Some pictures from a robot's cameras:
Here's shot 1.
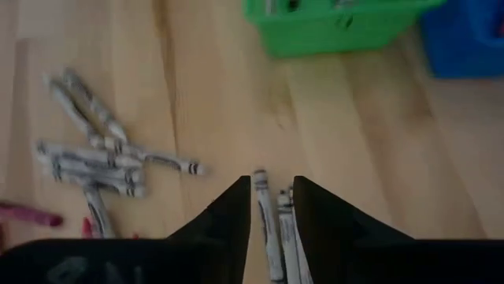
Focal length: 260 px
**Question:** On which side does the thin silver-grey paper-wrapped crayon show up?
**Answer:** Left.

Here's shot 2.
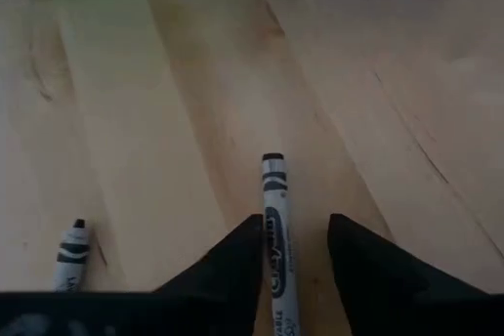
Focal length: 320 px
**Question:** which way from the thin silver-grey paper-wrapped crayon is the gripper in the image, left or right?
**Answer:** Right.

